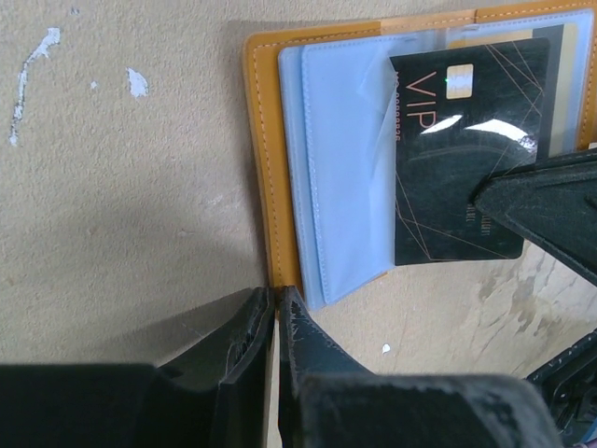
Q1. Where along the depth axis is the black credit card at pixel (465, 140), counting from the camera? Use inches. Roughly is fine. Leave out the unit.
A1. 6

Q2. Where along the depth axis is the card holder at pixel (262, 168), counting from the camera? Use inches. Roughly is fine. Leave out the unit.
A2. 5

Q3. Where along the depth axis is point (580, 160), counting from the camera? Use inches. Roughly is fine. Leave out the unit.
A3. 6

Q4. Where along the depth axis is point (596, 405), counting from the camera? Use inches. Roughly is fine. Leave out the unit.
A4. 14

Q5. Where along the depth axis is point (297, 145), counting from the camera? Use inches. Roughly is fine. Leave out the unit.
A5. 5

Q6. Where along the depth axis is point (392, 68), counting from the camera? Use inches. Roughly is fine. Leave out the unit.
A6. 6

